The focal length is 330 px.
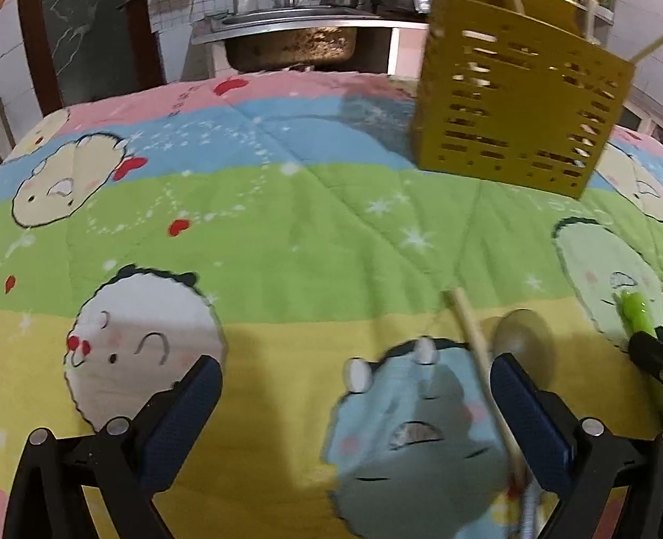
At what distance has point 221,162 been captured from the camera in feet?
0.74

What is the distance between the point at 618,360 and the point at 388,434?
13.6 centimetres

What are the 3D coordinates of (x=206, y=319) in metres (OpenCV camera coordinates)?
(-0.060, 0.024, 0.148)

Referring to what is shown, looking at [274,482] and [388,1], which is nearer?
[274,482]

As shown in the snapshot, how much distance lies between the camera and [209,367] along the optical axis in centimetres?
10.3

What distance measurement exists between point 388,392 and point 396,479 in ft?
0.12

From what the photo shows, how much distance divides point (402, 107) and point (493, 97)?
0.397 feet

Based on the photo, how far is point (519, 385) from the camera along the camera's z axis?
3.26 inches

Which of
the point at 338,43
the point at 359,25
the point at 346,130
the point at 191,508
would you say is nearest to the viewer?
the point at 191,508

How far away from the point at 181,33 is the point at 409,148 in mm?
1398

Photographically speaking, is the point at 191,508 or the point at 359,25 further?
the point at 359,25

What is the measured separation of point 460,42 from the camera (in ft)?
0.50

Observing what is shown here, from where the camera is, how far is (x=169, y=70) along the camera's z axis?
1136 millimetres

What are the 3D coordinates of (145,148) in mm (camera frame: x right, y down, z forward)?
(-167, -106, 245)

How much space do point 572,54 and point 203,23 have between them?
4.015 ft

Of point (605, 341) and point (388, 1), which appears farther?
point (388, 1)

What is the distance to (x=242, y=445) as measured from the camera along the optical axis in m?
0.11

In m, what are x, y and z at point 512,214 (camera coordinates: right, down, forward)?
(0.119, -0.036, 0.192)

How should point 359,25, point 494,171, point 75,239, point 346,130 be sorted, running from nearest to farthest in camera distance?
point 75,239 < point 494,171 < point 346,130 < point 359,25

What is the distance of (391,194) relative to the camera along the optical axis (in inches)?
7.96

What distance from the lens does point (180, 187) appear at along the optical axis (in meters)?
0.21

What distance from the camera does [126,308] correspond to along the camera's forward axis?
149mm

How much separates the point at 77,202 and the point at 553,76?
362 millimetres
